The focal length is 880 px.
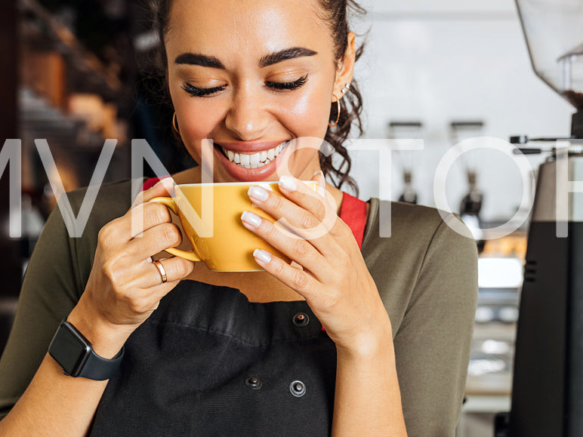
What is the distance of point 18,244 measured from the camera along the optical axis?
4.36 m

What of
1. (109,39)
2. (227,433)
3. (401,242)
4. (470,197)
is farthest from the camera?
(109,39)

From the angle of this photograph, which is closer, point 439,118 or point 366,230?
point 366,230

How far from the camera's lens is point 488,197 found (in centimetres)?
383

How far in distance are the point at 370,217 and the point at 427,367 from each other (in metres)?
0.19

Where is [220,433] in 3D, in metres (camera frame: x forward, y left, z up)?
(0.85, 0.07, -0.21)

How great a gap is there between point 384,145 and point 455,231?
277 centimetres

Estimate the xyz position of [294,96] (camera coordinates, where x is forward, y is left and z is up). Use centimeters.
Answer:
(94, 0, 13)

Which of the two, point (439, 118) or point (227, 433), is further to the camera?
point (439, 118)

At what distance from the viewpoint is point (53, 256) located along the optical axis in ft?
3.31

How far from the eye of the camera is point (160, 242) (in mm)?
757

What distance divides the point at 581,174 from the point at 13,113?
11.6 ft

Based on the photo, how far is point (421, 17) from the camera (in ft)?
12.7

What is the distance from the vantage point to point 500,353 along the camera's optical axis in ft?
10.5

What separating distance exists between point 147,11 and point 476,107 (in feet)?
9.33

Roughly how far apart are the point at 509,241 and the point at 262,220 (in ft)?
9.61

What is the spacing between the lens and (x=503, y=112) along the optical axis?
386 cm

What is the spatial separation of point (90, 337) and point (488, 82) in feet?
10.8

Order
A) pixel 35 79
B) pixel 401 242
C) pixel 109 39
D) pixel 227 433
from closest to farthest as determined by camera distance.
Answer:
pixel 227 433
pixel 401 242
pixel 35 79
pixel 109 39

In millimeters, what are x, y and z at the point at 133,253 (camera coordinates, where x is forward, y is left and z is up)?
(753, 135, -30)

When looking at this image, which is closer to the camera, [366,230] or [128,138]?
[366,230]

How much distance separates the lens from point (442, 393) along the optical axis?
95 cm

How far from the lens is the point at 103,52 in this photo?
5785 millimetres
